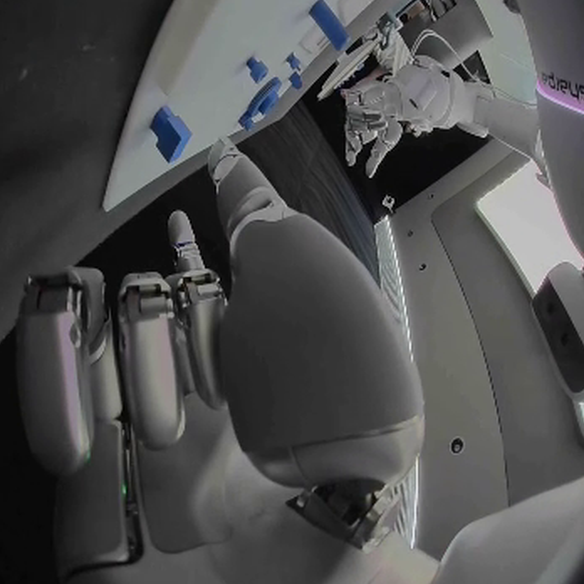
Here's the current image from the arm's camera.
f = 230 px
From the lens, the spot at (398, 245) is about 255.5 cm away.
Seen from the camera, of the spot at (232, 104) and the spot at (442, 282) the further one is the spot at (442, 282).
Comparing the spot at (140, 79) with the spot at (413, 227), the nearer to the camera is the spot at (140, 79).
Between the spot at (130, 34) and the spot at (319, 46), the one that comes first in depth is the spot at (130, 34).
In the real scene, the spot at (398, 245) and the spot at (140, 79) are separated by 284.3 cm, point to point.
